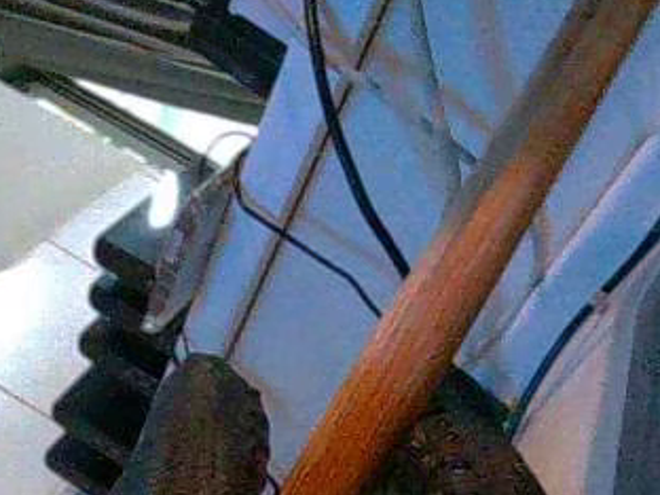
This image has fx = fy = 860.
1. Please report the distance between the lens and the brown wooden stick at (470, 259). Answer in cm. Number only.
9.3
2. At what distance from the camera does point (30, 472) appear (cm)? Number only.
95.0
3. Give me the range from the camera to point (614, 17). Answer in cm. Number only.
10.7
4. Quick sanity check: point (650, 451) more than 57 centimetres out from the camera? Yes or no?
No
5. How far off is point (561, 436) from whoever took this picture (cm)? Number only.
44.8
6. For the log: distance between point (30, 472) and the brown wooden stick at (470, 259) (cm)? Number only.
97.1
